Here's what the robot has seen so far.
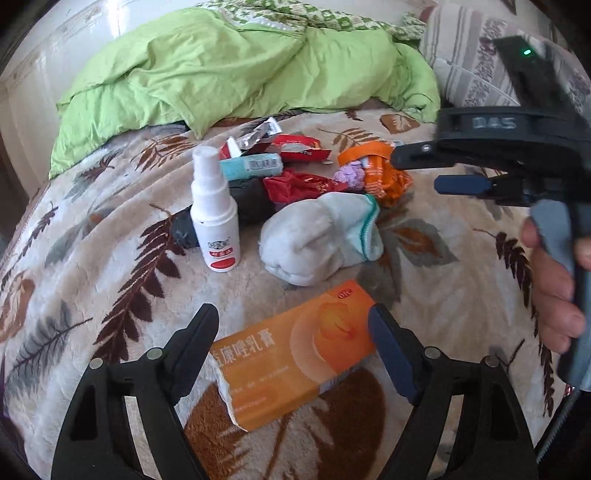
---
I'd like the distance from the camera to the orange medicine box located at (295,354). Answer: About 10.3 cm from the camera.
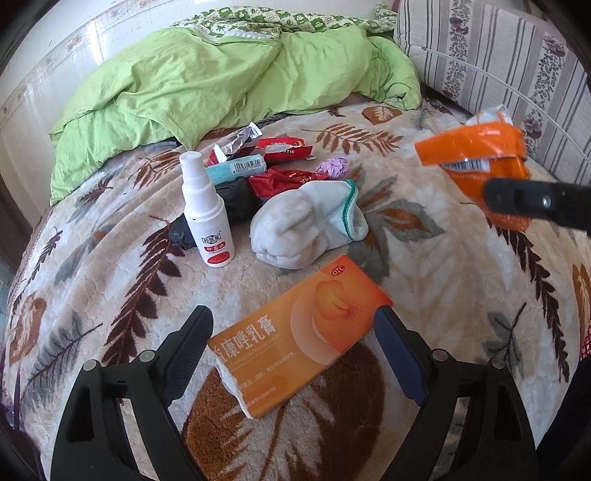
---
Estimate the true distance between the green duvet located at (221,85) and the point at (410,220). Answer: I'd say 41.5 cm.
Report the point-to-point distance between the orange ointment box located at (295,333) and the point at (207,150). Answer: About 32.9 cm, straight-line.
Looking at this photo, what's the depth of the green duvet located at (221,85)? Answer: It's roughly 34.8 cm from the lens.
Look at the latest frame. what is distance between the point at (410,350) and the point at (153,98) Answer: Best guess: 51.7 cm.
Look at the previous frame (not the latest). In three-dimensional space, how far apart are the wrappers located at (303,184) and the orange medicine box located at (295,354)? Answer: It comes to 13.0 cm.
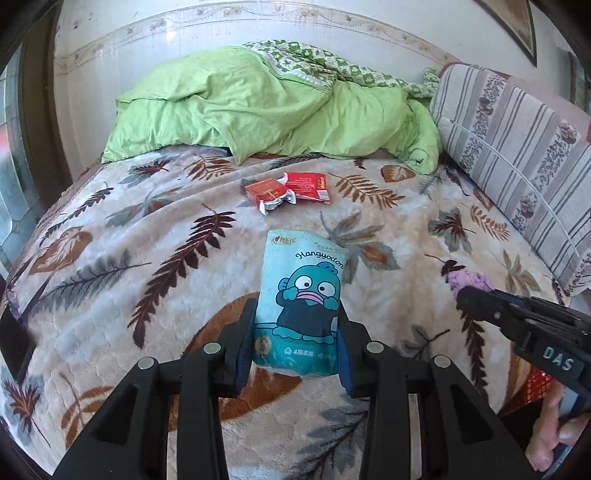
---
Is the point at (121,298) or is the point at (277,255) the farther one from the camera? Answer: The point at (121,298) is deeper.
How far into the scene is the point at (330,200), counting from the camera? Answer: I'd say 39.9 cm.
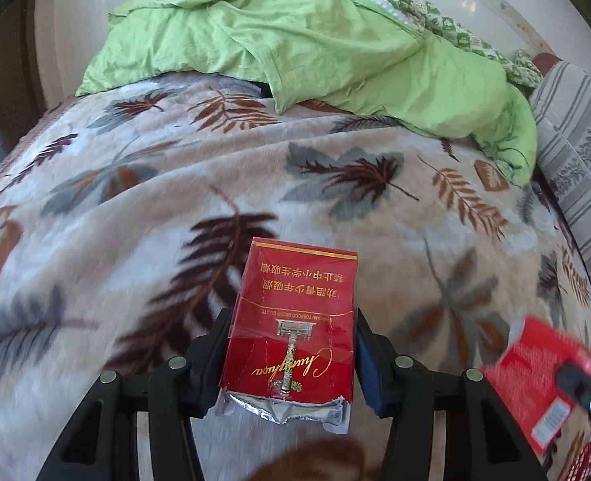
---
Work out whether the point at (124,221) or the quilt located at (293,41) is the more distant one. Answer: I'd go with the quilt located at (293,41).
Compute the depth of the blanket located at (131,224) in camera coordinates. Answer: Approximately 15.0 cm.
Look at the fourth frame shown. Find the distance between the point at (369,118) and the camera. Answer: Estimated at 36.6 cm.
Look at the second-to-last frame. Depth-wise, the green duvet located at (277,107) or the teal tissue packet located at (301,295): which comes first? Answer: The teal tissue packet, I think.
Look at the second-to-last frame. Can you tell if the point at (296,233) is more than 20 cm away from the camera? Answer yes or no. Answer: No
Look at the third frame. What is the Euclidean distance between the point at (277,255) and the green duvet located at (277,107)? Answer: Close to 52.5 cm.
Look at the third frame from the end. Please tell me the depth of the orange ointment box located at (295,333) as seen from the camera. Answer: I'd say 11.0 cm.
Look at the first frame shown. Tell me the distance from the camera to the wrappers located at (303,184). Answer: Close to 18.1 cm.
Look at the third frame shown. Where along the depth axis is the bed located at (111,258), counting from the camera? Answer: Estimated at 23.3 cm.
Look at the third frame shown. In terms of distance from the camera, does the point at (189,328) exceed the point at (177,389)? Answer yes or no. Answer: Yes
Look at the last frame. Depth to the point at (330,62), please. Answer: That's 30.5 cm.
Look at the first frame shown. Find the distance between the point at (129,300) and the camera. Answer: It's roughly 14.1 cm from the lens.
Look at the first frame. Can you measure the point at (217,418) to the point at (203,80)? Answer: It's about 46.7 cm.
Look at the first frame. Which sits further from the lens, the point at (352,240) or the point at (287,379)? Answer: My answer is the point at (352,240).
